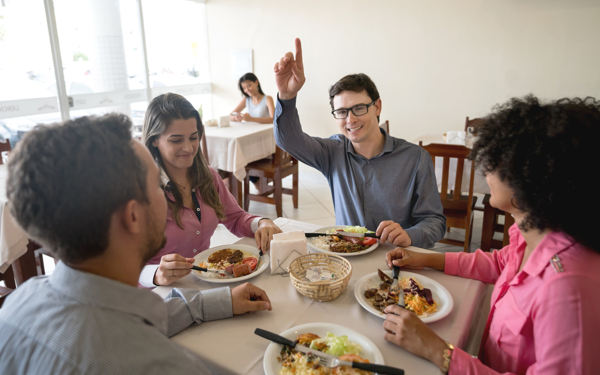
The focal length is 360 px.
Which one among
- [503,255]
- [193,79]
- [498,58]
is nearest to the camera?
[503,255]

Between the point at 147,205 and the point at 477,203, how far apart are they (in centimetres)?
414

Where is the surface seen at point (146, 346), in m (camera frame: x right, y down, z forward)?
(-0.27, 0.28, 0.65)

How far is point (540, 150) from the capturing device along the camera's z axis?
805 mm

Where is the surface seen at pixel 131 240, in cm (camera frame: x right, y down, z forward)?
(-33, 11, 72)

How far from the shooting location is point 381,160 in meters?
1.74

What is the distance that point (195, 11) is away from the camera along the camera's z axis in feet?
19.2

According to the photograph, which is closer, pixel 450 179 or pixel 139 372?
pixel 139 372

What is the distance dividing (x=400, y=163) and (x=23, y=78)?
4.05m

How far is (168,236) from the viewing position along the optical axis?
1435 millimetres

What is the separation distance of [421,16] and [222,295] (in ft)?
14.4

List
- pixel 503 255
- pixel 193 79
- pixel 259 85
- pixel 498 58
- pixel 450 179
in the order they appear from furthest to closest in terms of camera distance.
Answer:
pixel 193 79, pixel 259 85, pixel 498 58, pixel 450 179, pixel 503 255

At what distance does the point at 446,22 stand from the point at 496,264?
12.7 feet

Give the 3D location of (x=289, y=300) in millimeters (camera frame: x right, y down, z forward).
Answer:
(-33, 338, 1086)

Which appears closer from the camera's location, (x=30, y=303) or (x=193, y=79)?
(x=30, y=303)

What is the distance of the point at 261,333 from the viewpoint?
0.89 m

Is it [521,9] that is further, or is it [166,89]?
[166,89]

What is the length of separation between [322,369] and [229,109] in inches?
221

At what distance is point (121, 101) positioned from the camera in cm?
480

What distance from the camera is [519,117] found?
2.91 ft

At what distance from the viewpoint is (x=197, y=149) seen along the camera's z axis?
1604 mm

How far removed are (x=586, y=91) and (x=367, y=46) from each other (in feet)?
8.03

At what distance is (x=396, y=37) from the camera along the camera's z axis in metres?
4.50
